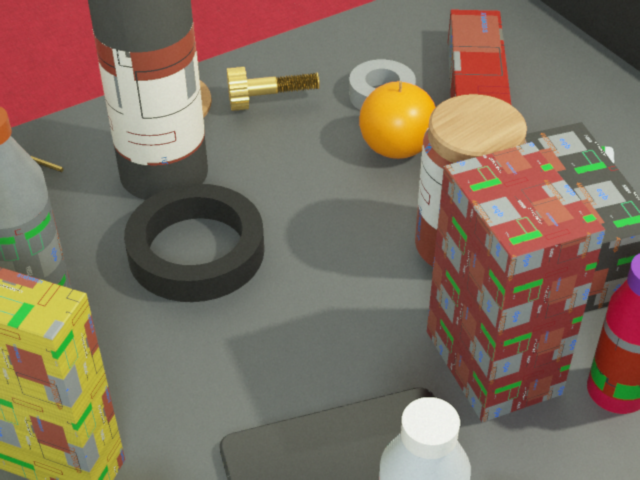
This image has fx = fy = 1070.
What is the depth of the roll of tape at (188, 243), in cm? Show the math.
True size ≈ 10.7 cm
Opposite edges: (125, 243), (263, 243)
Size in pixels = 263 − 125 = 138 px
Distance from the camera = focal length × true size ÷ size in pixels = 1070 × 10.7 ÷ 138 = 83.0 cm
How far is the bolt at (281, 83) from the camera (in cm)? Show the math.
True size ≈ 8.4 cm
Opposite edges: (228, 89), (318, 80)
Size in pixels = √((318 − 228)² + (89 − 80)²) = 90 px
Distance from the camera = focal length × true size ÷ size in pixels = 1070 × 8.4 ÷ 90 = 99.9 cm
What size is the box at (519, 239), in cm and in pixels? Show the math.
True size ≈ 18.9 cm
Opposite edges: (501, 415), (529, 143)
Size in pixels = √((529 − 501)² + (415 − 143)²) = 273 px
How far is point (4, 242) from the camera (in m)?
0.73
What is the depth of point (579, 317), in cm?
69.2
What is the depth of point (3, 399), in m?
0.64
